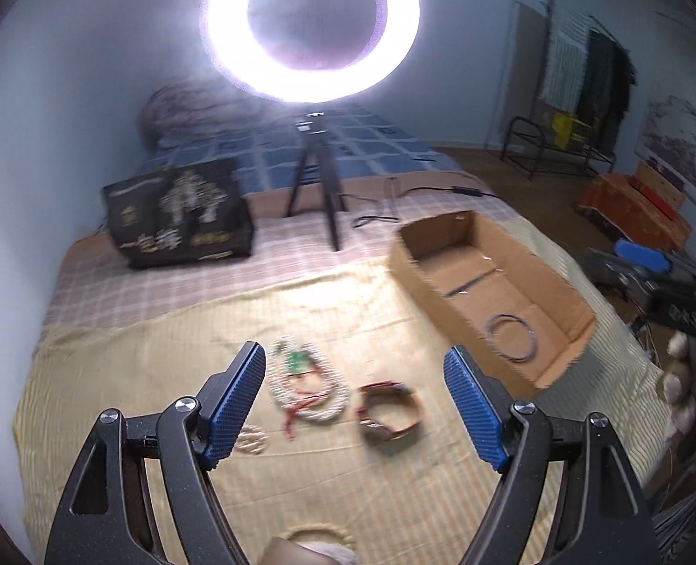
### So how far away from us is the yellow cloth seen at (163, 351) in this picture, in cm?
About 28.2 cm

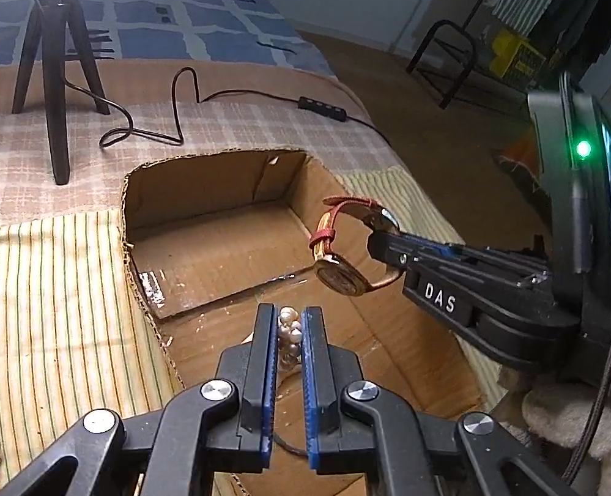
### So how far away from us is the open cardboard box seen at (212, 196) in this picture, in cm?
About 29.5 cm

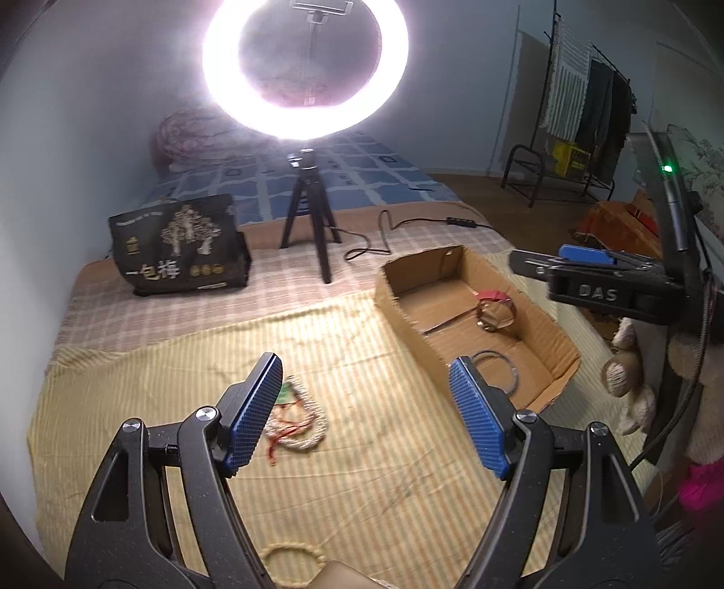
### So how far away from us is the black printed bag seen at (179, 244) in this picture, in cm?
About 34.3 cm

